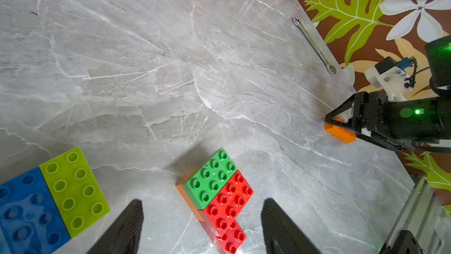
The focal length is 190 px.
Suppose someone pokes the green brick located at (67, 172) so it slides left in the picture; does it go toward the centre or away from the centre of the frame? away from the centre
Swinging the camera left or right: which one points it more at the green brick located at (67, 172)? left
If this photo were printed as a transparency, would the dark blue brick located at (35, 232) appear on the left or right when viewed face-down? right
